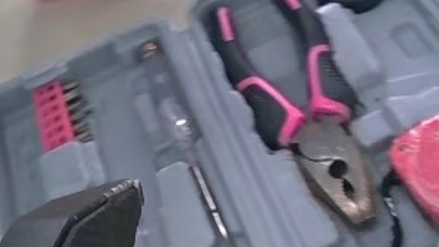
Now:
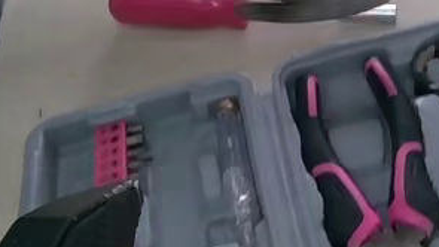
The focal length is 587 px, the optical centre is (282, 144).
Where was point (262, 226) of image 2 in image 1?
[201, 142]
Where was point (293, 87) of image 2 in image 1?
[208, 20]
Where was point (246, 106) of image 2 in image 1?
[167, 44]
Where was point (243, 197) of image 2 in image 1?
[180, 121]
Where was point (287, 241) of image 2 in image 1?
[226, 148]
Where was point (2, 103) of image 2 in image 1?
out of view
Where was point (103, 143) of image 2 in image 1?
[42, 104]
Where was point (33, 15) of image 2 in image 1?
out of view
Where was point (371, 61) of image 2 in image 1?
out of view
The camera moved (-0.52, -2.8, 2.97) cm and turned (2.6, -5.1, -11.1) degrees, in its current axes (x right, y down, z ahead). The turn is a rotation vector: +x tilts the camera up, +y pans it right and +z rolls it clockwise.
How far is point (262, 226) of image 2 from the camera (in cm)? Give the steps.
Same point in image 1: (201, 142)
Lens distortion: small
With the camera's turn undone = (201, 142) rotated by (-2.6, 5.1, 11.1) degrees = (253, 158)
Shift in y = 158 - 226 = -68 px
Pixels from centre = 158 - 144 = 14 px
Depth = (focal length * move down - pixels from centre * move ahead) / shift = (587 * (-2.8) - 14 * 2.97) / (-68) = (-1643.6 - 41.58) / (-68) = -1685.18 / (-68) = 24.8 cm
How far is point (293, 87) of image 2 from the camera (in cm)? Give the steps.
Same point in image 1: (208, 20)
Lens distortion: small
With the camera's turn undone = (208, 20) rotated by (-2.6, 5.1, 11.1) degrees = (283, 41)
Shift in y = 41 - 87 = -46 px
Pixels from centre = 41 - 144 = -103 px
Depth = (focal length * move down - pixels from centre * move ahead) / shift = (587 * (-2.8) - (-103) * 2.97) / (-46) = (-1643.6 - (-305.91)) / (-46) = -1337.69 / (-46) = 29.1 cm
